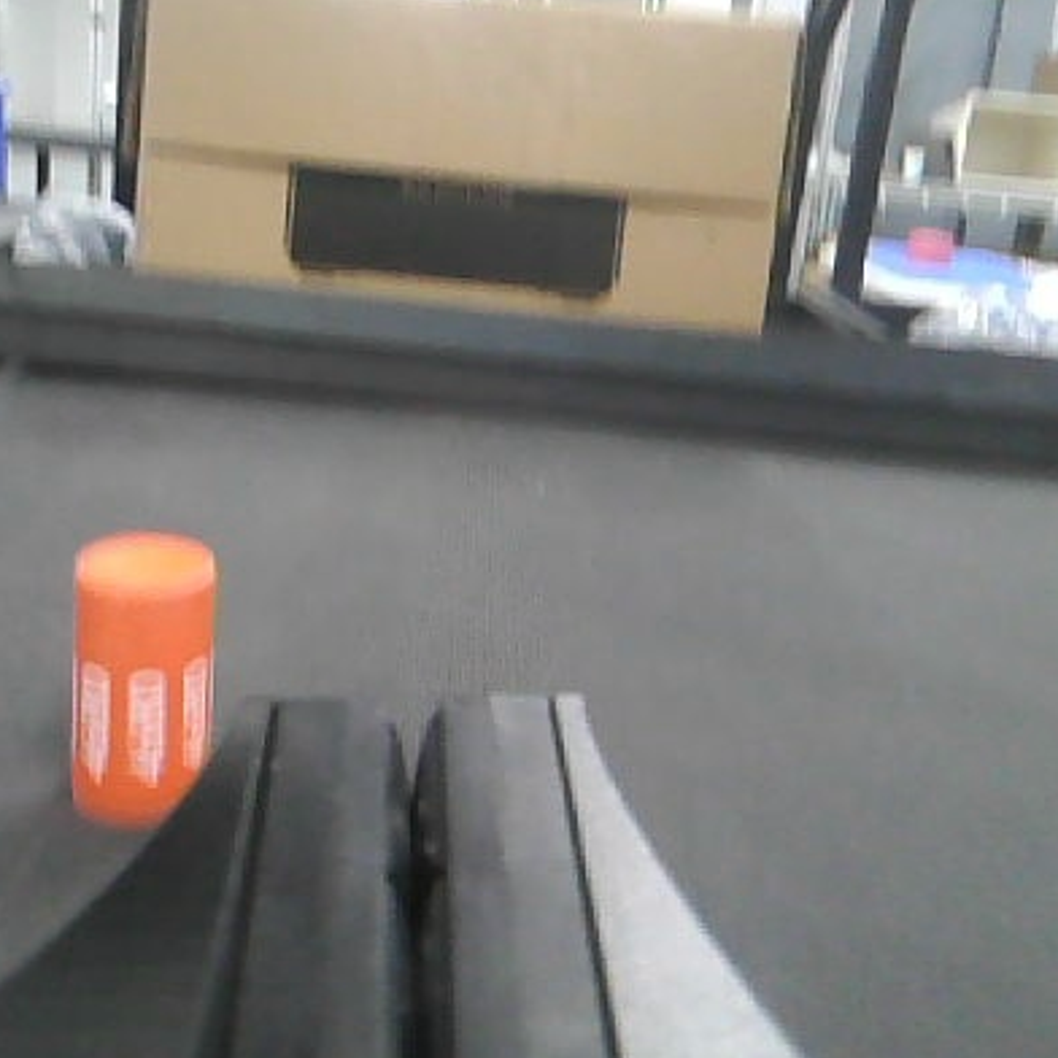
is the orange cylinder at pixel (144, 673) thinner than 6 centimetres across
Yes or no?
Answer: yes
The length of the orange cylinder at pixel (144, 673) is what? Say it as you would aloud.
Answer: nine centimetres
